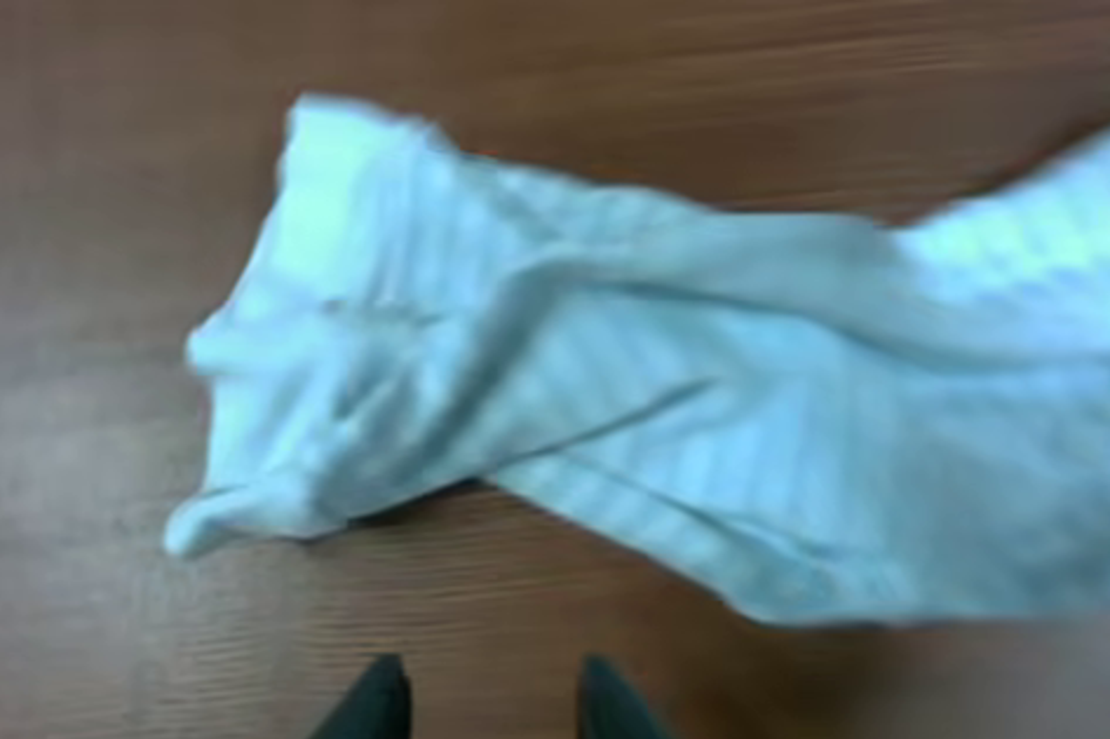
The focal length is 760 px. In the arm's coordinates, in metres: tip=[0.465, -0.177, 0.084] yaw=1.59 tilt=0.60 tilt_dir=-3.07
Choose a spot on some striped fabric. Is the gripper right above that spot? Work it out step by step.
Striped fabric: pixel (902, 423)
Going straight down, the gripper lands at: (509, 616)
Error right in the image: about 0.095 m
Error up in the image: about 0.047 m
Image right, in the arm's axes = (cos(yaw), sin(yaw)) = (cos(1.59), sin(1.59)) = (-0.019, 1.000)
Image up, in the arm's axes = (-sin(yaw), cos(yaw)) = (-1.000, -0.019)
Move = error right * image right + error up * image up = 0.095 * (-0.019, 1.000) + 0.047 * (-1.000, -0.019) = (-0.049, 0.094) m
Target = tip + move = (0.465, -0.177) + (-0.049, 0.094) = (0.416, -0.083) m
Length of the move = sqrt((-0.049)^2 + 0.094^2) = 0.106 m
Lined up (within 0.02 m)? 0.106 >= 0.02, so no
